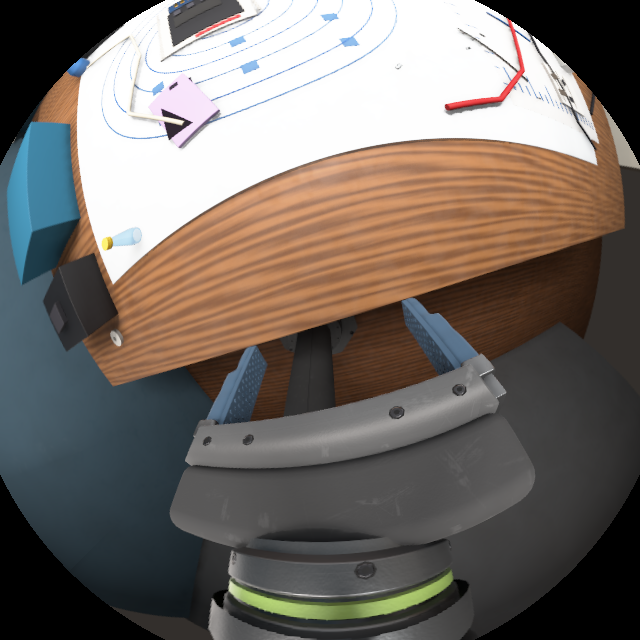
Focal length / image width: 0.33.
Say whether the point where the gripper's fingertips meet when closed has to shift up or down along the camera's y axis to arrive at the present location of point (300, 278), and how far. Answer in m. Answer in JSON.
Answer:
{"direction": "up", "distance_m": 0.081}

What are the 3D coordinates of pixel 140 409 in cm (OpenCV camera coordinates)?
(-108.6, 54.1, 89.2)

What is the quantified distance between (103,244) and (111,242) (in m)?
0.02

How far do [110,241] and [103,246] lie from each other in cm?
1.8

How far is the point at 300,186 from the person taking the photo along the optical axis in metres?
0.28

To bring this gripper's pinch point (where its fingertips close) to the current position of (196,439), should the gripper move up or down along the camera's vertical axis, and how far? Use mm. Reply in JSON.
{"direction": "down", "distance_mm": 38}

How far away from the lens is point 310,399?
606 millimetres

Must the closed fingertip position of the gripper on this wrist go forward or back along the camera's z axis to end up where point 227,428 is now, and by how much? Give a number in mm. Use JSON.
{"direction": "back", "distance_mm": 83}

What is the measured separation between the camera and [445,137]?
0.22m

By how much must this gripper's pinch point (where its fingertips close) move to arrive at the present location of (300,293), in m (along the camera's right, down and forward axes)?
(-0.041, -0.057, 0.212)

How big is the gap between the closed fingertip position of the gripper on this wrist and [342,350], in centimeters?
113.0

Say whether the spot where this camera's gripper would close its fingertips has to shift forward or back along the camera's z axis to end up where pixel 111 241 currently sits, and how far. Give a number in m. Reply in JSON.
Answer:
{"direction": "forward", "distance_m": 0.070}

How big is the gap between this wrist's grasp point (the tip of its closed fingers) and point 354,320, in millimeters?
1033

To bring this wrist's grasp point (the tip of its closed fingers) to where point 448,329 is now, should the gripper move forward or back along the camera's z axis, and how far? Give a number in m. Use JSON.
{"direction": "back", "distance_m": 0.058}

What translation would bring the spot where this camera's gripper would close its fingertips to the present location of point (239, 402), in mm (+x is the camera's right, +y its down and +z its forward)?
(-54, 37, -41)

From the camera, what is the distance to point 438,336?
0.10m

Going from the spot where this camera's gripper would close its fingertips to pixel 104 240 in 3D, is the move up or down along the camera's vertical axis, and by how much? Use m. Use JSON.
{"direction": "up", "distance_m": 0.147}

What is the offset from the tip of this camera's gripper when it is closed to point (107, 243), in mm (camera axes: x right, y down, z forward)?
(-366, -140, 62)

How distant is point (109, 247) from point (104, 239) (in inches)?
0.73

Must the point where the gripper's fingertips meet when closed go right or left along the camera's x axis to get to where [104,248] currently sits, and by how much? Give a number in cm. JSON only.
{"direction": "left", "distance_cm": 37.9}
